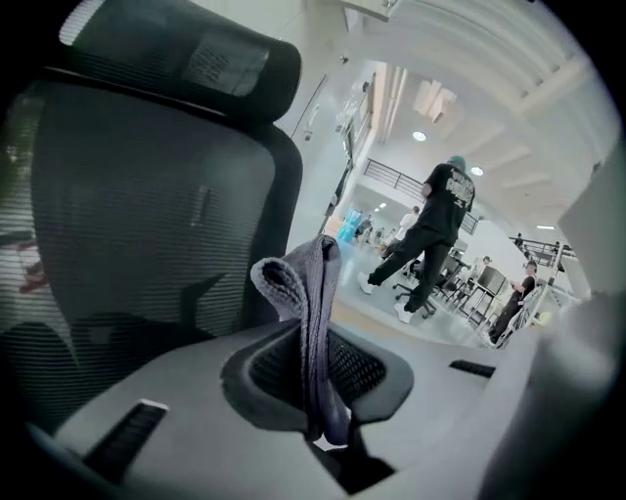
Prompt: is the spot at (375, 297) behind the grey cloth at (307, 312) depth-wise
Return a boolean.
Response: True

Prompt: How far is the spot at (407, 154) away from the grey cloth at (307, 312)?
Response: 815.9 cm.

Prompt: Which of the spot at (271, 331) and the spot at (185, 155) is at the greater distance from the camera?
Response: The spot at (185, 155).

